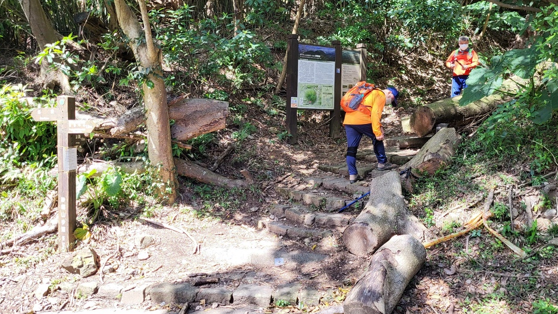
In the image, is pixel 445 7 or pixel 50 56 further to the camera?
pixel 445 7

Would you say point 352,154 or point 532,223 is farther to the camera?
point 352,154

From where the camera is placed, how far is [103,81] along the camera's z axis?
793 cm

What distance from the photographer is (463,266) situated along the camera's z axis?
4.05 metres

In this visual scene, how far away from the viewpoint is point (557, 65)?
6.07 m

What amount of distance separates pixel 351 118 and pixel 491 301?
3.23 m

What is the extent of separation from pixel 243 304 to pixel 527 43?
4.22 metres

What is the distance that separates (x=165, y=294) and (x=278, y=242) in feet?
4.99

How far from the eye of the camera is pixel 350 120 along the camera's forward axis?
611 centimetres

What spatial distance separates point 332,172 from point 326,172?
0.41 ft

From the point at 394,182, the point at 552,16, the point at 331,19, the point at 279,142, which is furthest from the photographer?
the point at 331,19

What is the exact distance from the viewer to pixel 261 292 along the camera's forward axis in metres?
4.00

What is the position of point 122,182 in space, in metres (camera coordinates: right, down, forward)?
(-2.28, 0.38, 5.92)

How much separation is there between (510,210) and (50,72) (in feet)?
25.1

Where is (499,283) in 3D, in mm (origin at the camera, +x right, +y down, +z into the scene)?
(2014, 1162, 3724)

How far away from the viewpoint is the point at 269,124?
8866mm

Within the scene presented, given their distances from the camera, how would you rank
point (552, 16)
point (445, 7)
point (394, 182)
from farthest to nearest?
point (445, 7)
point (394, 182)
point (552, 16)

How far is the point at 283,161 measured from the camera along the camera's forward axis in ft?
24.9

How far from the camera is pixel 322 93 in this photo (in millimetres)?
8497

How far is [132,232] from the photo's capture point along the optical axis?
5.51m

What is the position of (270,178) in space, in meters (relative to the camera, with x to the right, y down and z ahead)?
(-0.15, 0.36, 6.99)

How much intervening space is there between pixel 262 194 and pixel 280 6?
7.44 meters

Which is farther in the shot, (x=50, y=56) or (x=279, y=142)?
(x=279, y=142)
